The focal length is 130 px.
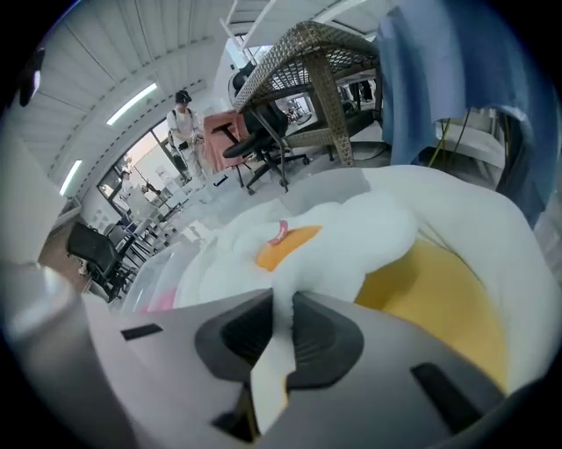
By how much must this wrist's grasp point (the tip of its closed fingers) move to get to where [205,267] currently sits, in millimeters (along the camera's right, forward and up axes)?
(-223, 235, -81)

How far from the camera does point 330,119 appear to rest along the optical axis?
0.354 m

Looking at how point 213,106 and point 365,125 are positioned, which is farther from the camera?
point 213,106

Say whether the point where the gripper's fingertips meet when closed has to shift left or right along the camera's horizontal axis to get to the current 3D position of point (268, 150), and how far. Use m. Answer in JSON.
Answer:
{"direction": "left", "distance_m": 0.141}

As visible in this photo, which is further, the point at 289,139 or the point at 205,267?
the point at 289,139

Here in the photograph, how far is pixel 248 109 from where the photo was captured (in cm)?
56.5

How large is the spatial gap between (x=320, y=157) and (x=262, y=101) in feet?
2.572

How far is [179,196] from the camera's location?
3428 millimetres

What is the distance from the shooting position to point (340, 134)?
387 millimetres

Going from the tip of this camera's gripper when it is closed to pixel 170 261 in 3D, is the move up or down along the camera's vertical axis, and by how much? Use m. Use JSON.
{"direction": "down", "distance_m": 0.079}

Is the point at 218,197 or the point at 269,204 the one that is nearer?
the point at 269,204

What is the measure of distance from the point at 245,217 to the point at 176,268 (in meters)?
0.295

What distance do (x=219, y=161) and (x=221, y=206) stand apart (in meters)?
0.623

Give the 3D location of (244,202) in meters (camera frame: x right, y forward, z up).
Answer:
(-0.364, 1.190, 0.178)

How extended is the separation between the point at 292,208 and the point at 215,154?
1.527m

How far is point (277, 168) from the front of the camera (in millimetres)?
1097

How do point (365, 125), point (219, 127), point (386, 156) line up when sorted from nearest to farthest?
point (365, 125)
point (386, 156)
point (219, 127)

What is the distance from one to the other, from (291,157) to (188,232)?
1427 millimetres

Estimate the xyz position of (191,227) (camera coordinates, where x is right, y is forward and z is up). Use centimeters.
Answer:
(-112.4, 142.7, -7.7)

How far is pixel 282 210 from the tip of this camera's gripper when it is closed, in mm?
321

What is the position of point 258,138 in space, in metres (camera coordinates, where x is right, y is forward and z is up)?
(-0.176, 0.826, 0.574)

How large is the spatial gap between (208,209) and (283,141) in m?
1.164

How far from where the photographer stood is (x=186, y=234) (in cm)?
134.6

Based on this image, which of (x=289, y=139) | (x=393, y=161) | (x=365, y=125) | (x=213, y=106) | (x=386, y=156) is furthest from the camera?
(x=213, y=106)

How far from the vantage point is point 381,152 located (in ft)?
2.723

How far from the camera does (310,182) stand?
41.9 centimetres

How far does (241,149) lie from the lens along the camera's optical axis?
0.910 m
